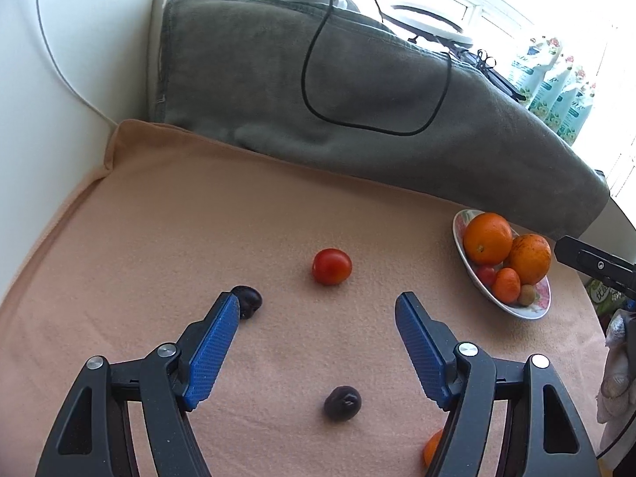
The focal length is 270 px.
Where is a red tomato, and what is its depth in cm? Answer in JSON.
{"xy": [331, 263], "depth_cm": 21.5}
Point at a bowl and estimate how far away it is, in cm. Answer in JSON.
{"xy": [537, 308], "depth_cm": 23.0}
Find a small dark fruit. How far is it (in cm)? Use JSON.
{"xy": [343, 403], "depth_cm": 13.6}
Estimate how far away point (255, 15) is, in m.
0.22
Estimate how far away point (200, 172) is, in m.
0.28
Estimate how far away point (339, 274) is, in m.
0.22
